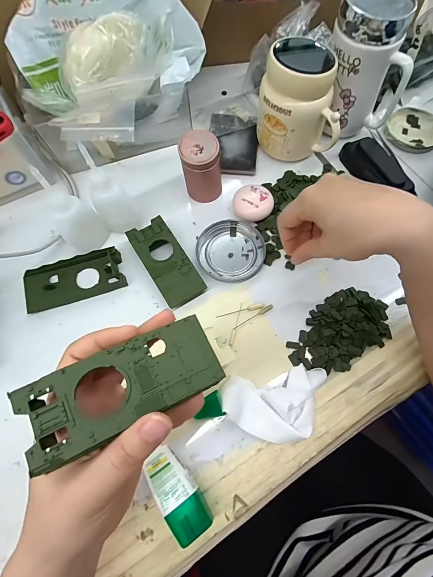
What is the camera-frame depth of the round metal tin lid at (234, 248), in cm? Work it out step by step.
Edges: (195, 251), (265, 251)
Real size across the view ≈ 8.4 cm
Apparent size = 265 − 195 = 70 px
Focal length ≈ 290 px
Depth = focal length × real size / apparent size = 290 × 8.4 / 70 = 34.8 cm
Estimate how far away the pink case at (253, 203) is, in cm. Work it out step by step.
Edges: (232, 203), (274, 203)
Real size across the view ≈ 5.1 cm
Apparent size = 274 − 232 = 42 px
Depth = focal length × real size / apparent size = 290 × 5.1 / 42 = 35.2 cm
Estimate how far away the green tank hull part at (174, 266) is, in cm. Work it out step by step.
Edges: (145, 227), (190, 300)
Real size across the view ≈ 9.8 cm
Apparent size = √((190 − 145)² + (300 − 227)²) = 86 px
Depth = focal length × real size / apparent size = 290 × 9.8 / 86 = 33.0 cm
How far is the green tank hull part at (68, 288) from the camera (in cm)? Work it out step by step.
Edges: (24, 288), (122, 261)
Real size across the view ≈ 11.2 cm
Apparent size = √((122 − 24)² + (288 − 261)²) = 102 px
Depth = focal length × real size / apparent size = 290 × 11.2 / 102 = 31.8 cm
